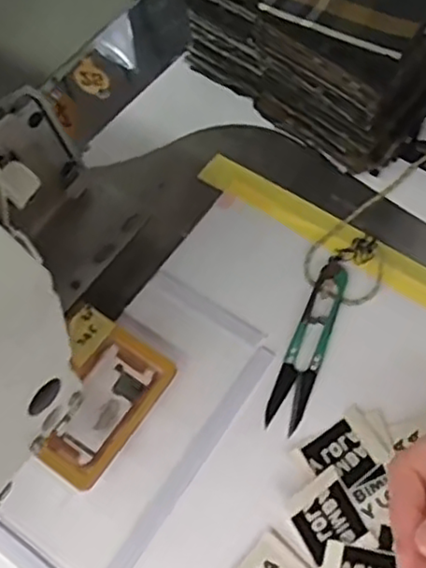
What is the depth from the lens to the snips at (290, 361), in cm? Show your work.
Edges: (329, 259), (266, 428)
True size across the line of sight ≈ 11.0 cm
Apparent size = √((329 - 266)² + (428 - 259)²) = 180 px
Focal length ≈ 670 px
Distance from the camera = focal length × true size / apparent size = 670 × 11.0 / 180 = 40.9 cm
